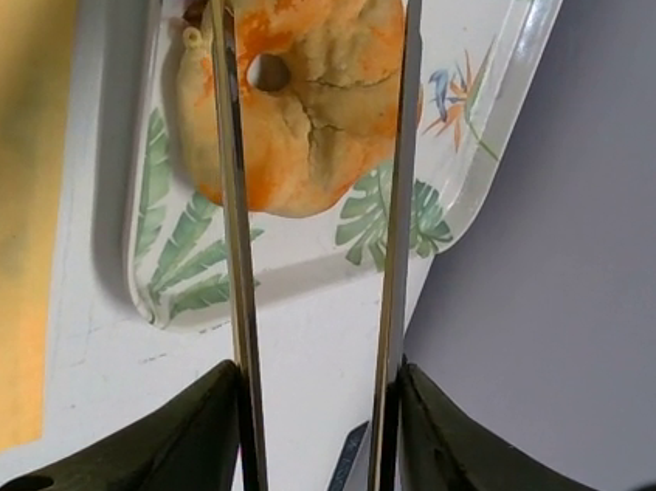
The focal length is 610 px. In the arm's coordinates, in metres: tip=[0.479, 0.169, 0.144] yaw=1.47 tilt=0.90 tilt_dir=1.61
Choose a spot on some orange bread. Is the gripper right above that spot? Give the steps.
Orange bread: at (296, 93)
Where the gripper would land: (38, 190)
Error right in the image ≈ 0.096 m
Error up in the image ≈ 0.009 m
Image right, in the arm's axes = (cos(yaw), sin(yaw)) = (cos(1.47), sin(1.47)) = (0.101, 0.995)
Image up, in the arm's axes = (-sin(yaw), cos(yaw)) = (-0.995, 0.101)
Move = error right · image right + error up · image up = 0.096 · (0.101, 0.995) + 0.009 · (-0.995, 0.101) = (0.001, 0.096) m
Goal = tip + move = (0.479, 0.169) + (0.001, 0.096) = (0.480, 0.265) m
Length of the move = √(0.001² + 0.096²) = 0.096 m
Lined up (within 0.02 m)? 0.096 ≥ 0.02, so no
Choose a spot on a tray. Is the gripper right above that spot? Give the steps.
Tray: at (483, 79)
Where the gripper would land: (38, 190)
Error right in the image ≈ 0.287 m
Error up in the image ≈ -0.055 m, ignoring height (the point only appears above the landing spot because of the viewpoint)
Image right, in the arm's axes = (cos(yaw), sin(yaw)) = (cos(1.47), sin(1.47)) = (0.101, 0.995)
Image up, in the arm's axes = (-sin(yaw), cos(yaw)) = (-0.995, 0.101)
Move = error right · image right + error up · image up = 0.287 · (0.101, 0.995) + (-0.055) · (-0.995, 0.101) = (0.084, 0.280) m
Goal = tip + move = (0.479, 0.169) + (0.084, 0.280) = (0.563, 0.449) m
Length of the move = √(0.084² + 0.280²) = 0.292 m
Lined up (within 0.02 m)? 0.292 ≥ 0.02, so no
